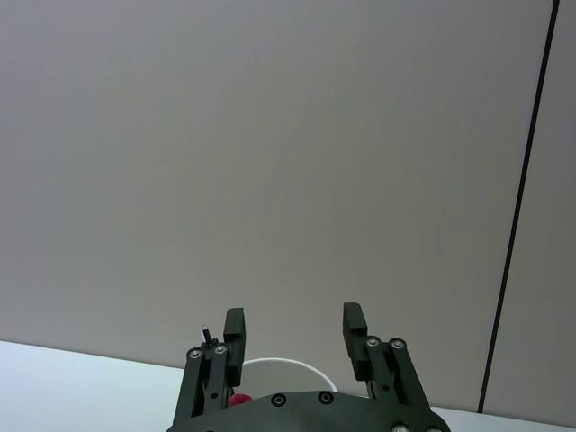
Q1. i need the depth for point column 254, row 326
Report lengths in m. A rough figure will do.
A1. about 0.39 m

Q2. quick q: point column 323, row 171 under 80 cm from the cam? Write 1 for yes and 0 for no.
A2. 1

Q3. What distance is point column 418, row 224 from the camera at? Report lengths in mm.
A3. about 329 mm

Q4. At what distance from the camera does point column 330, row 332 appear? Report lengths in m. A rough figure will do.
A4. about 0.38 m

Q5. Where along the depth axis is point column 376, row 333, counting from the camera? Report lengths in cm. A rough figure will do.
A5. about 37 cm

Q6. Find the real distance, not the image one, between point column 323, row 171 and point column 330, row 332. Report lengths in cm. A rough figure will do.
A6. about 17 cm

